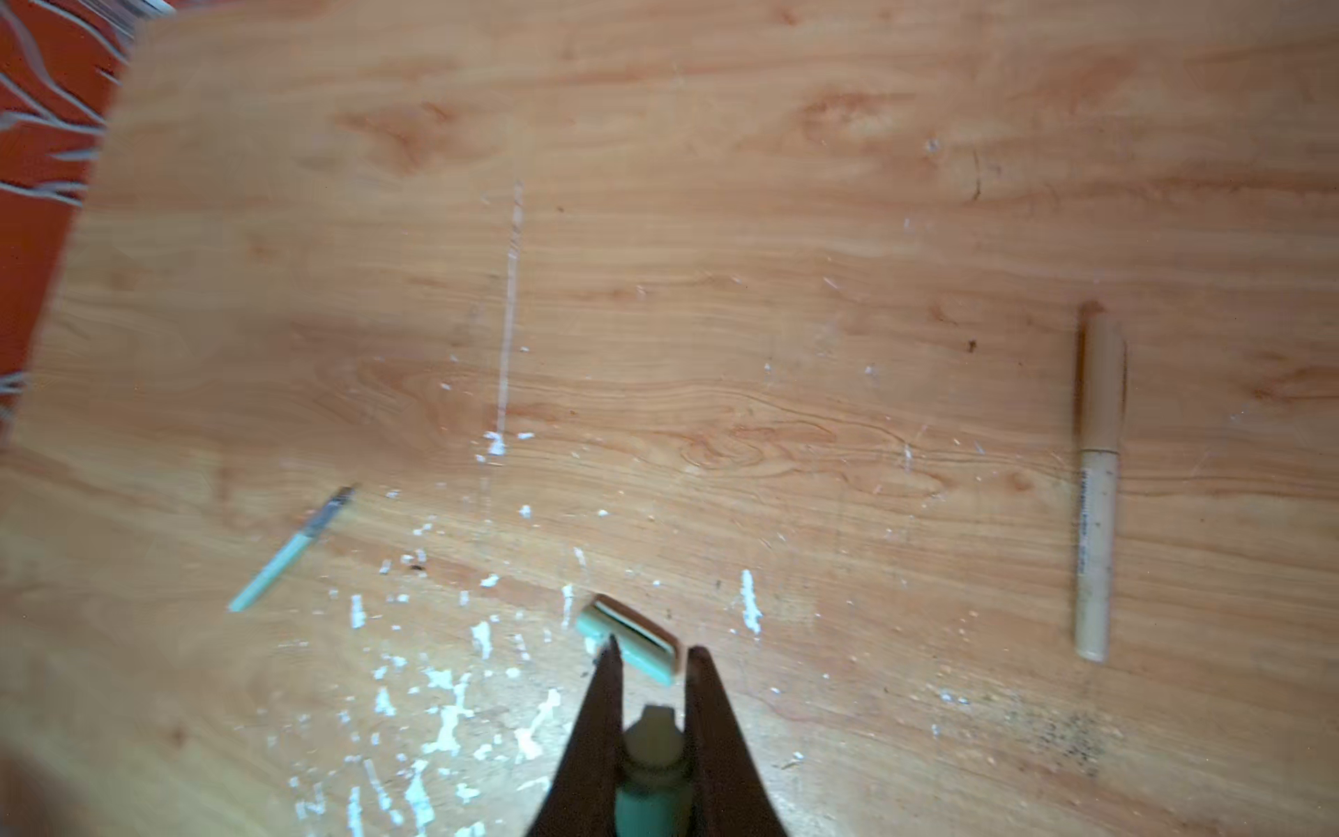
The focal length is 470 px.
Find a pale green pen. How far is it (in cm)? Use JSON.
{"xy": [300, 542], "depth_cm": 32.0}
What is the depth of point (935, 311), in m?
0.236
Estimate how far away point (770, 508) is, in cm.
24.3
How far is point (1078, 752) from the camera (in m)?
0.193
